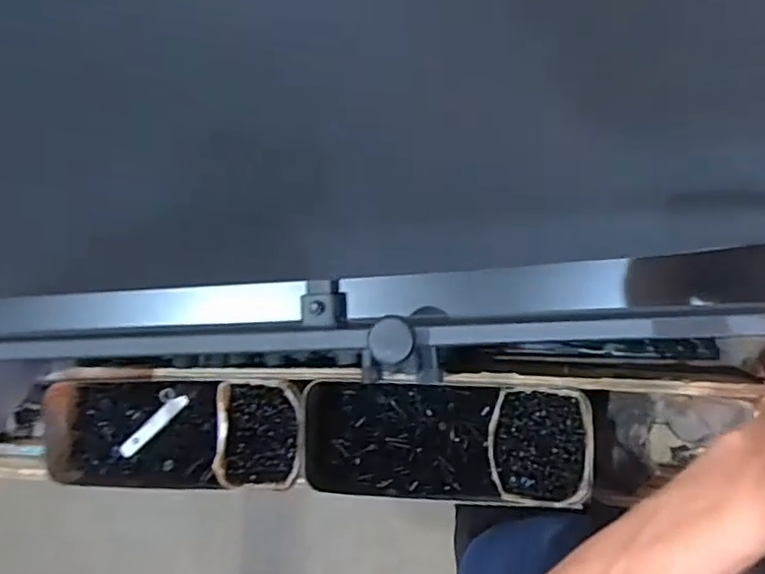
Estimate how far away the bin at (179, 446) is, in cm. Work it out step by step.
Edge pixels: (44, 433), (302, 436)
True size: about 30.7 cm
Size in pixels = sqrt((302 - 44)^2 + (436 - 433)^2) = 258 px
Focal length: about 630 px
Distance = focal length * true size / size in pixels = 630 * 30.7 / 258 = 75.0 cm
